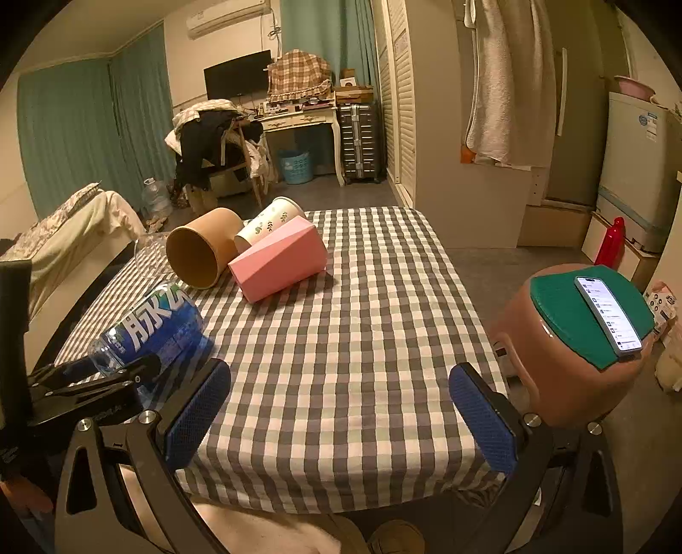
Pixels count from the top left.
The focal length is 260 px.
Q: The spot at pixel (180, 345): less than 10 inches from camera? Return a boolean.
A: True
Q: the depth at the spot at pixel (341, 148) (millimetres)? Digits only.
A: 2009
